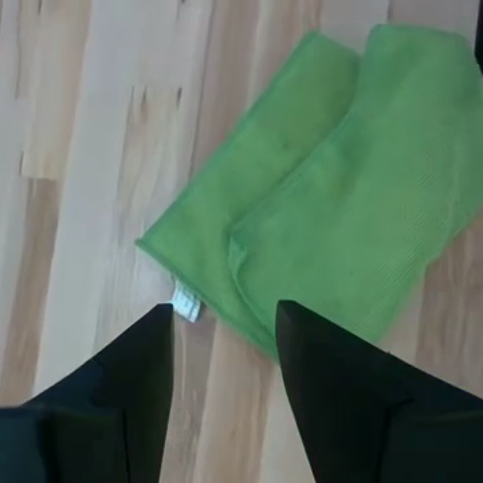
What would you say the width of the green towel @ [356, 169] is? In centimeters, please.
15.8 cm
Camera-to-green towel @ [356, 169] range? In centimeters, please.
29.2 cm
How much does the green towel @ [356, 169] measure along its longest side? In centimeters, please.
24.2 cm
